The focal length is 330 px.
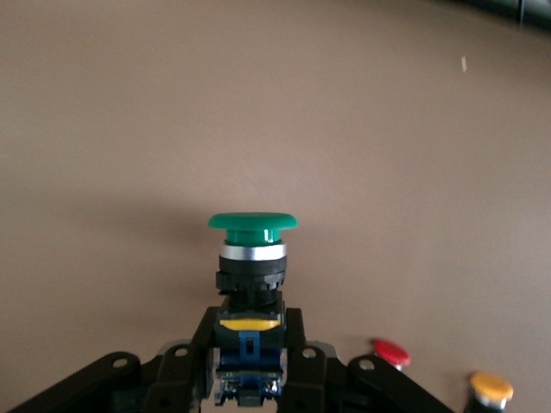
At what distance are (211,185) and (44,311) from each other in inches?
8.29

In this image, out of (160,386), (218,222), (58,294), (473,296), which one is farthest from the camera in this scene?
(473,296)

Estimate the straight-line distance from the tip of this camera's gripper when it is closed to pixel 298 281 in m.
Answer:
0.196

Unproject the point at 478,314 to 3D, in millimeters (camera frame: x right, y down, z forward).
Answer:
(230, 122, 378)

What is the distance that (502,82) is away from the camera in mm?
370

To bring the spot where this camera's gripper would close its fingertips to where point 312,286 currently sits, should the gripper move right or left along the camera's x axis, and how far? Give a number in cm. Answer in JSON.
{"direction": "right", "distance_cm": 4.9}

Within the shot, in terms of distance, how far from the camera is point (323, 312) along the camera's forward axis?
361mm

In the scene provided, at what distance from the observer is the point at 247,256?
13.4 cm

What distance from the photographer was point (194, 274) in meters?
0.346

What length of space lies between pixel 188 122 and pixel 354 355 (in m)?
0.307

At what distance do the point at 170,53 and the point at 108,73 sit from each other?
0.064 metres

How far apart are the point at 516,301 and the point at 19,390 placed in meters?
0.544

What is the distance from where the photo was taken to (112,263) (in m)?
0.338

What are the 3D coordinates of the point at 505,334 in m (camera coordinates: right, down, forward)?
(0.265, 0.147, 0.383)

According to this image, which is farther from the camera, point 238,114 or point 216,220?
point 238,114

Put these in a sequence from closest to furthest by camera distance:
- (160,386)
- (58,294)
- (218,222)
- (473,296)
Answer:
1. (160,386)
2. (218,222)
3. (58,294)
4. (473,296)

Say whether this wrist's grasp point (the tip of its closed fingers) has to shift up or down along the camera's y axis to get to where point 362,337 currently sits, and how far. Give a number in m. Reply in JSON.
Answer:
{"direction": "down", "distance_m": 0.084}

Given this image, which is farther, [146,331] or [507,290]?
[507,290]

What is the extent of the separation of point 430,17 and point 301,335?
1.237 feet

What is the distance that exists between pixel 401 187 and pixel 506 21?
0.719ft

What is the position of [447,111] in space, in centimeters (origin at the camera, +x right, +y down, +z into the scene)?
(18.7, -10.6, 36.5)

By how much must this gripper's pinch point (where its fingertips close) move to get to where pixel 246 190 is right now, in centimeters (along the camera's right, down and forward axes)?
(-2.2, -7.8, 18.4)

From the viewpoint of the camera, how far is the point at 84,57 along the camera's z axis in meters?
0.327

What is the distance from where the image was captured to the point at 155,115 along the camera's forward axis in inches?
13.22

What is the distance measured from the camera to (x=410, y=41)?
35.8 cm

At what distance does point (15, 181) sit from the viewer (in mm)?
326
